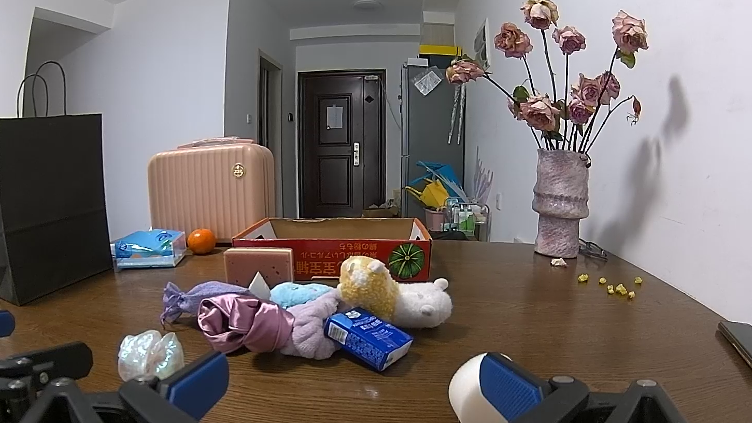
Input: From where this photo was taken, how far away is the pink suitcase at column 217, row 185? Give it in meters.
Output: Around 0.822 meters
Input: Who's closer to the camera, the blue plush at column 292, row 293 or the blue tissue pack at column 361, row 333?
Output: The blue tissue pack
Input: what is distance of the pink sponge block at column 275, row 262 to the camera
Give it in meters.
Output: Around 0.529 meters
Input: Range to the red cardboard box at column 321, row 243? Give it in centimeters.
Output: Around 60.1 centimeters
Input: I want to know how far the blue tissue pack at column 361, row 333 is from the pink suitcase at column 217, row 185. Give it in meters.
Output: Around 0.608 meters
